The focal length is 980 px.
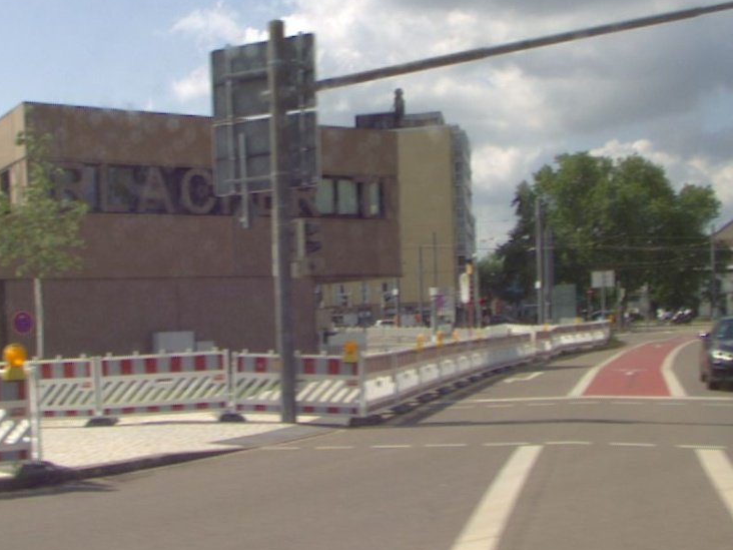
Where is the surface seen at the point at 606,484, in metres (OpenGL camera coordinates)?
(2.05, -1.76, -8.80)

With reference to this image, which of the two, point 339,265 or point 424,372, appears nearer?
point 424,372

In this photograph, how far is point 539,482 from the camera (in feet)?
29.4

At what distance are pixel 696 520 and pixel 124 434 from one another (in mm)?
8360

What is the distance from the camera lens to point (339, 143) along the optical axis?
32.5 metres

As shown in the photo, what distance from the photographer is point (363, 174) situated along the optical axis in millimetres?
33041

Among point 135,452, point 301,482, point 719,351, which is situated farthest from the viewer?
point 719,351

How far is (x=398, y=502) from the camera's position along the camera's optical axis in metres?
8.09

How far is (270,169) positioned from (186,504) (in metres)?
8.93

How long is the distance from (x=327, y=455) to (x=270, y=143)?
6613 mm

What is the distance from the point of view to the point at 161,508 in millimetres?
7938

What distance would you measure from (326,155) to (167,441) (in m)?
20.6

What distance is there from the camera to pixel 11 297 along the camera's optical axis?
2564cm

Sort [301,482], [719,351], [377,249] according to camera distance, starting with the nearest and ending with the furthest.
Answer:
[301,482]
[719,351]
[377,249]

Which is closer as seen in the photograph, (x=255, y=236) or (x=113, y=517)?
(x=113, y=517)

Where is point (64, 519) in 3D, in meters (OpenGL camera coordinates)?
(-2.41, -1.87, -7.51)

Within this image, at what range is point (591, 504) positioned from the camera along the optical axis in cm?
788

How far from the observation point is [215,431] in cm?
1415

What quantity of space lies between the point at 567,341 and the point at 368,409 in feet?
90.0

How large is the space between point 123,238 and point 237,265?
3826 millimetres

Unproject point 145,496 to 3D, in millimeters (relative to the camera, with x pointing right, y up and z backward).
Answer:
(-2013, -1932, -8681)

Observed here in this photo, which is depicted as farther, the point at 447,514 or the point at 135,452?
the point at 135,452

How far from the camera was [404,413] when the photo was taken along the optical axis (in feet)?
56.1
